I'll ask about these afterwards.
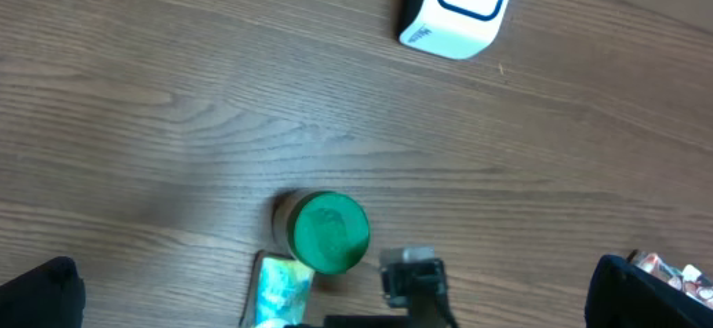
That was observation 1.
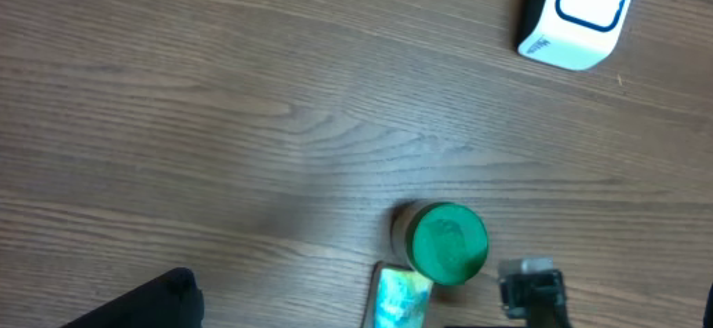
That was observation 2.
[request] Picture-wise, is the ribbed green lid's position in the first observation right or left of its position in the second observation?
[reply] left
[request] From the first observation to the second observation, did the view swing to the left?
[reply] yes
